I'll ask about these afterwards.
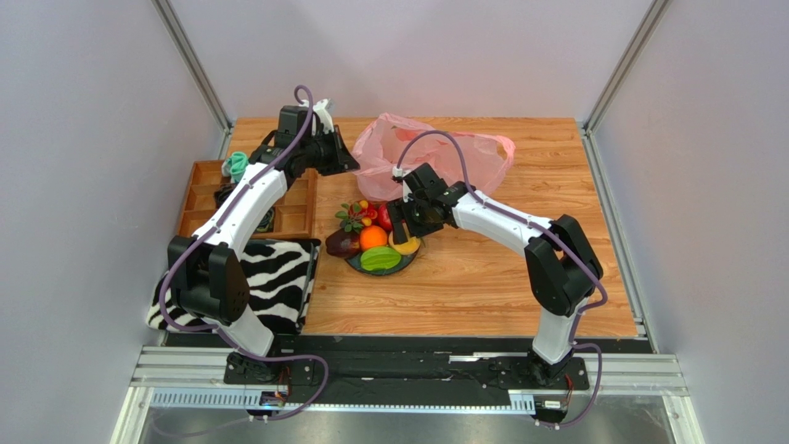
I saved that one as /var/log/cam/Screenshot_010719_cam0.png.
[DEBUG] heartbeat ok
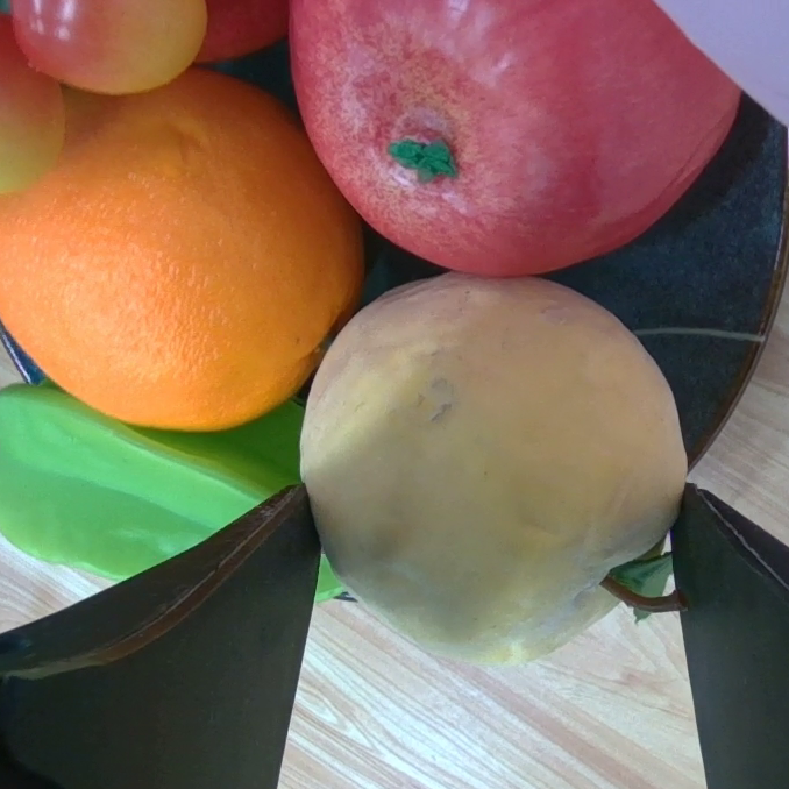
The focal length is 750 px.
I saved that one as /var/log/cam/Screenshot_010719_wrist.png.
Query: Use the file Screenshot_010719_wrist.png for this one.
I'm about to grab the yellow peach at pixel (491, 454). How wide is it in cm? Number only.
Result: 6.5
